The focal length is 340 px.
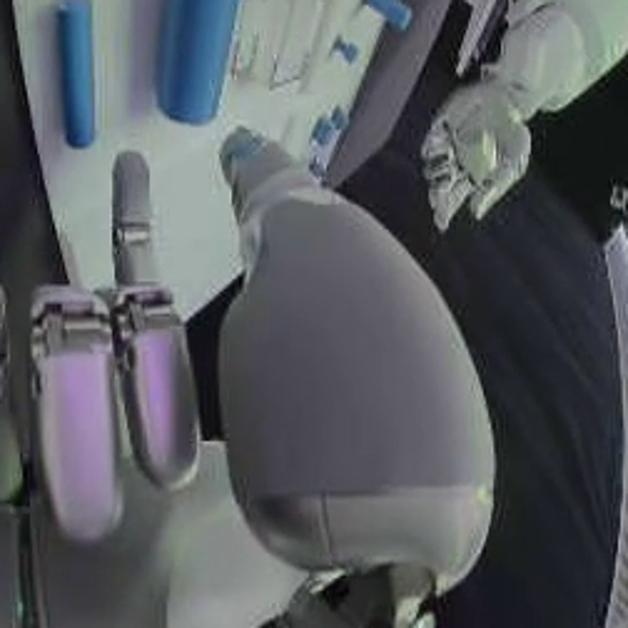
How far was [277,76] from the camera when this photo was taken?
0.21 meters

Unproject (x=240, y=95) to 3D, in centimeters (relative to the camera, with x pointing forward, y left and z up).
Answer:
(19.7, 4.3, 11.3)

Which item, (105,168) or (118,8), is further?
(105,168)

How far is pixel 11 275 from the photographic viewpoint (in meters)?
0.12

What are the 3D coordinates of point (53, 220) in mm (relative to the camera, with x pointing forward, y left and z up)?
(123, 121, 33)

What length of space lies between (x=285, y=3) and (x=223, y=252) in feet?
0.70

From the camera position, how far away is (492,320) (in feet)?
3.93

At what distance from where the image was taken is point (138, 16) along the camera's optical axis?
9.8 centimetres

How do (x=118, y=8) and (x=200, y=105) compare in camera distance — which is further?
(x=200, y=105)

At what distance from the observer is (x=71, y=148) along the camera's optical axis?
0.356ft

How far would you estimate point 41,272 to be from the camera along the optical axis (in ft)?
0.44

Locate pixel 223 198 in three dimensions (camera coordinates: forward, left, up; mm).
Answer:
(262, 72, 76)

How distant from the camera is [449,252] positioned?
3.959 feet

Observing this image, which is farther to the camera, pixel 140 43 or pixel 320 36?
pixel 320 36

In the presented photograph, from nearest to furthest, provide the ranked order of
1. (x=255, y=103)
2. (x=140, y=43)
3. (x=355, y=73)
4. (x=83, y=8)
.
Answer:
(x=83, y=8)
(x=140, y=43)
(x=255, y=103)
(x=355, y=73)

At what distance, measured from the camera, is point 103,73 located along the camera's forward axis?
0.10m

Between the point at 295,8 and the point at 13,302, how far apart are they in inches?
8.74

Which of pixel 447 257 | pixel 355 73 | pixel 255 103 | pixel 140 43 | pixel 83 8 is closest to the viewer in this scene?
pixel 83 8

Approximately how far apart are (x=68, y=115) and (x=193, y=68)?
56 millimetres

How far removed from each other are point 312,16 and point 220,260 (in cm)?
21.7

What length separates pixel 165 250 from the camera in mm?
235

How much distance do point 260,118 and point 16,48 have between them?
0.19m

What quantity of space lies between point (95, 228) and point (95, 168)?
0.113 feet
